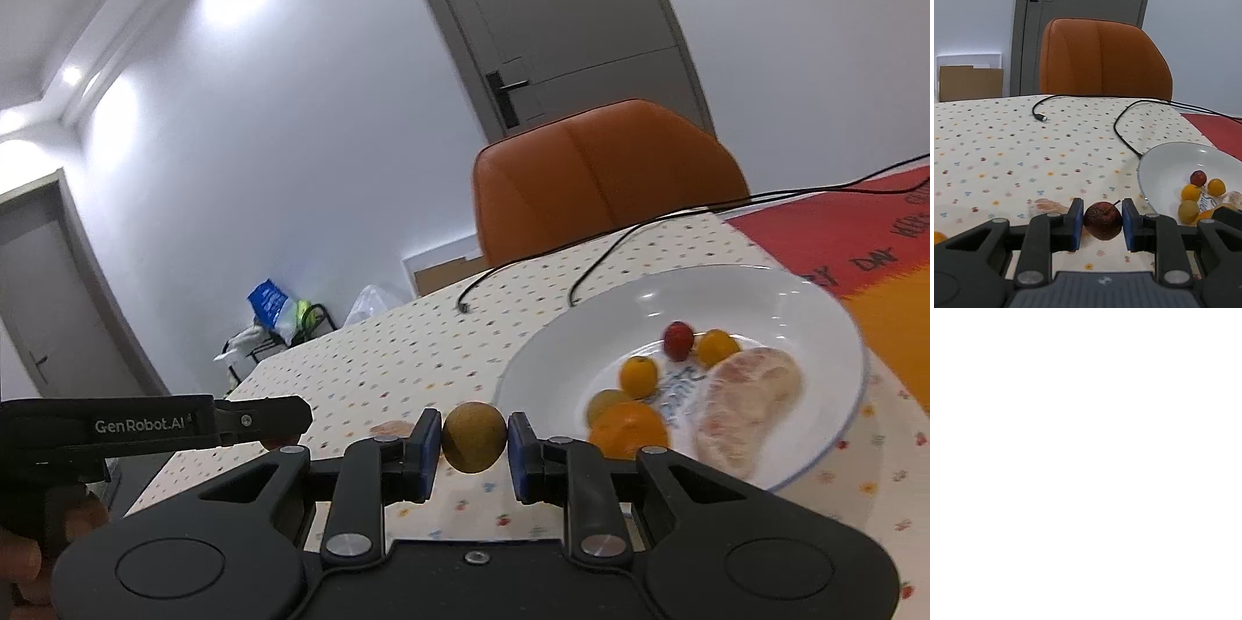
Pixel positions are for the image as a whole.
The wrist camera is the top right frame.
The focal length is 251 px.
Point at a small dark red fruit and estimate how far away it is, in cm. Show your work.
Position in the image: (1102, 220)
Edge pixels: (1102, 201), (1102, 240)
Size in pixels = 240 - 201 = 39 px
Real size: about 2.1 cm
Depth = focal length * real size / size in pixels = 251 * 2.1 / 39 = 13.5 cm
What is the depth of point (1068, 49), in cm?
56.1
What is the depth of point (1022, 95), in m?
1.607
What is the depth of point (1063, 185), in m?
0.288
